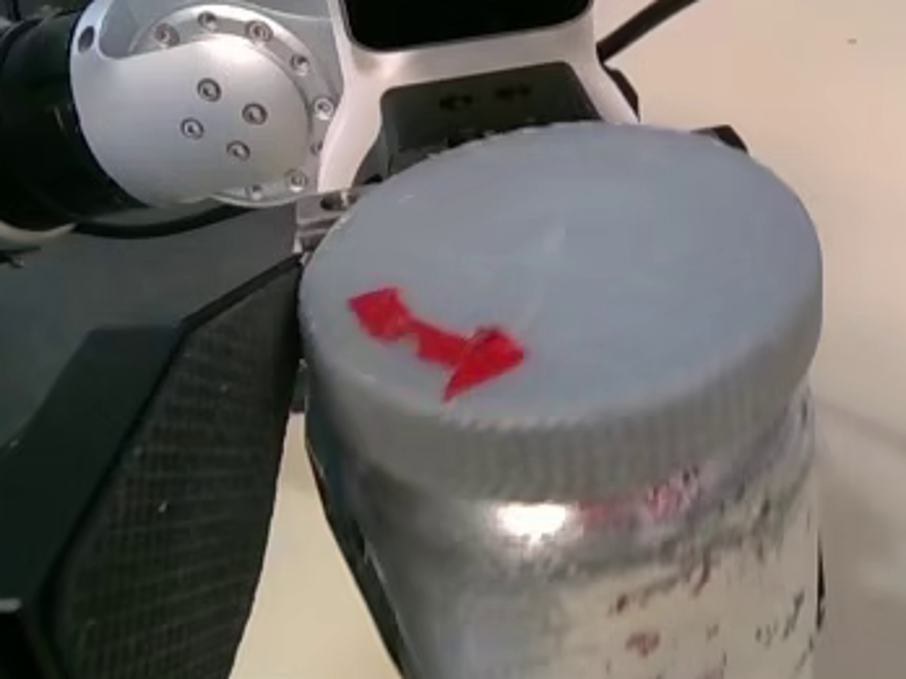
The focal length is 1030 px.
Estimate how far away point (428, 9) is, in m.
0.167
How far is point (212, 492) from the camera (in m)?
0.076
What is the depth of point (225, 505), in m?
0.077
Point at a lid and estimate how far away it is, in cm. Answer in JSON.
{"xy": [563, 310], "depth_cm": 8.9}
